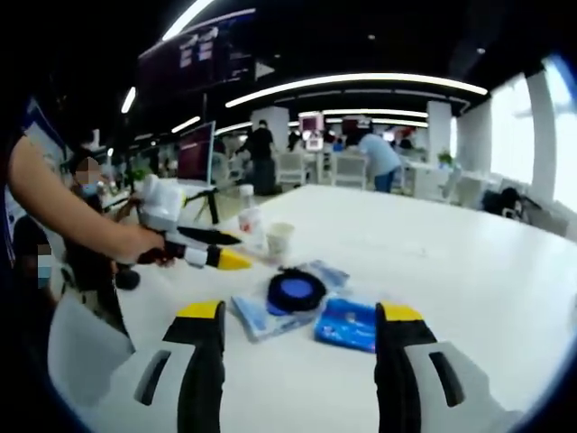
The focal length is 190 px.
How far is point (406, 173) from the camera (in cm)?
280.8
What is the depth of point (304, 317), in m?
0.292
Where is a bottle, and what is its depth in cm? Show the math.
Pixel: (249, 216)
Edge pixels: (243, 185), (255, 247)
Size in pixels = √((255 − 243)² + (247 − 185)²) = 63 px
True size ≈ 16.6 cm
Distance from the camera = focal length × true size ÷ size in pixels = 190 × 16.6 ÷ 63 = 50.1 cm
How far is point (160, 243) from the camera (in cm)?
21.5
